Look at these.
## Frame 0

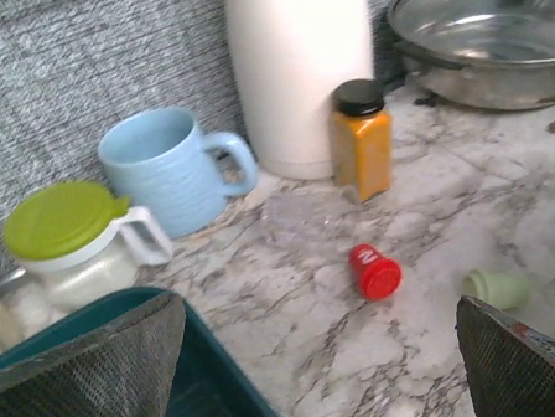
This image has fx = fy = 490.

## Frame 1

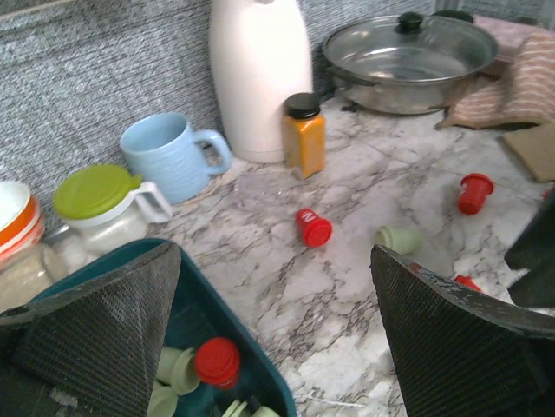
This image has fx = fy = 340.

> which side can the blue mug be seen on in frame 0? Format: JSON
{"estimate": "left"}
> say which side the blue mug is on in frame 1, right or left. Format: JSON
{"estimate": "left"}
